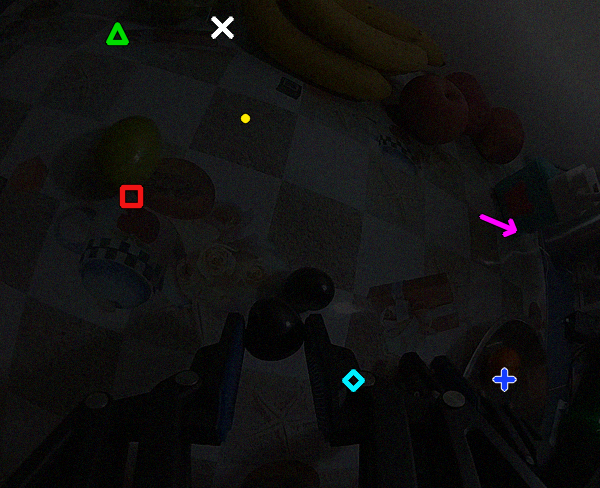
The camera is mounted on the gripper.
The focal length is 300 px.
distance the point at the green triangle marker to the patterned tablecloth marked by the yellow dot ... 0.15 m
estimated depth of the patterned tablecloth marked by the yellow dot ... 0.20 m
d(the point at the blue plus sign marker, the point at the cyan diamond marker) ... 0.25 m
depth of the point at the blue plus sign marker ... 0.22 m
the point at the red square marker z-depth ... 0.16 m
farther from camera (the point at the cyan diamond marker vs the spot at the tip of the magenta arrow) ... the spot at the tip of the magenta arrow
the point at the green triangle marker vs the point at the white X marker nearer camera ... the point at the green triangle marker
